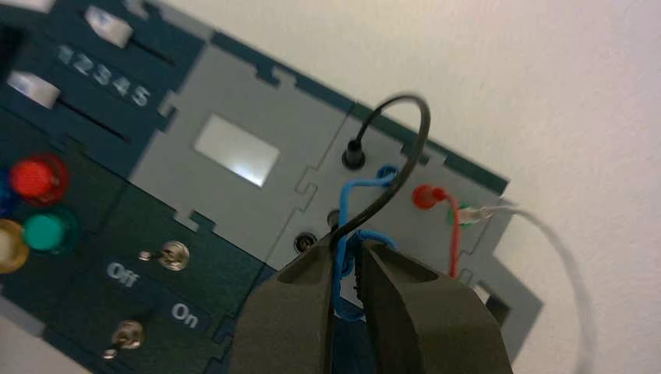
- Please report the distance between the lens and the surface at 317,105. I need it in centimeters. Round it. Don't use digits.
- Twenty centimetres.
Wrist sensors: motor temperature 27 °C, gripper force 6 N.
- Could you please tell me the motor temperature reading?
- The motor temperature reading is 27 °C.
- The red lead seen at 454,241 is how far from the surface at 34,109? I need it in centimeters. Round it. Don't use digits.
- Twenty-seven centimetres.
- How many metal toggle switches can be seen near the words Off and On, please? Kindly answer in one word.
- Two
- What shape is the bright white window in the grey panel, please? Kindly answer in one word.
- Rectangle
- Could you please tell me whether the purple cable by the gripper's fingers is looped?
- The looped cable by the gripper's fingers is actually blue, not purple.
